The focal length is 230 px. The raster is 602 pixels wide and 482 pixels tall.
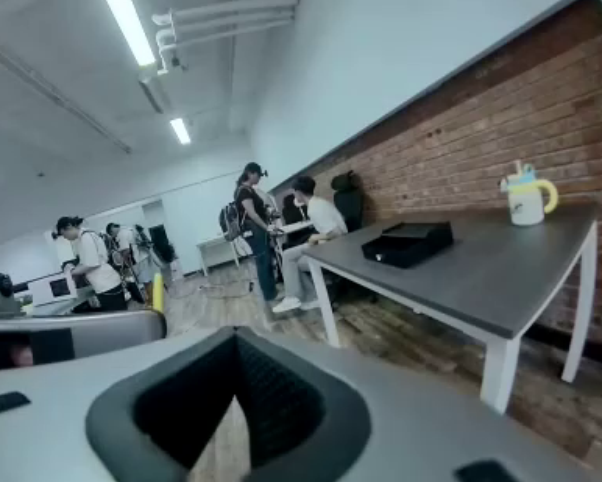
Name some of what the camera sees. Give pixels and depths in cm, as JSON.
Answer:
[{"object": "black box", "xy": [407, 241], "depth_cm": 87.4}]

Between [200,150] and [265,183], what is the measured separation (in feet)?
5.630

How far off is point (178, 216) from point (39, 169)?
131.93 inches

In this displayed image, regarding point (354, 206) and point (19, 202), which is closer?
point (354, 206)

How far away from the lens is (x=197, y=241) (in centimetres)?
494.0

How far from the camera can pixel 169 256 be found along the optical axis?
4754mm

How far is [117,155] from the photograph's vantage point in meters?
3.986

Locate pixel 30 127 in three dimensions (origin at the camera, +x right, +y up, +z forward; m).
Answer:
(-3.900, 1.643, 1.752)

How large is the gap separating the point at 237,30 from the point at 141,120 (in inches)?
111.03

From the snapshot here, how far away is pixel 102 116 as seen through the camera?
2.535 meters

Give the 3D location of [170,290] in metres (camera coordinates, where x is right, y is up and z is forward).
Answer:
(-2.423, -1.021, 4.023)

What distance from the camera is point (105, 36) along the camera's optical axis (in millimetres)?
1311

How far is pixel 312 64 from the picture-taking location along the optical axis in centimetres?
186.3

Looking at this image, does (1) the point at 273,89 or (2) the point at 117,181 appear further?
(2) the point at 117,181

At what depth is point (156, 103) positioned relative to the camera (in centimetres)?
227.4

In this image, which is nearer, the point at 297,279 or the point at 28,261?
the point at 297,279

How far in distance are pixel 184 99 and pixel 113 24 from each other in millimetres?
1789

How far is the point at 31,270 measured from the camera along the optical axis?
2.959m
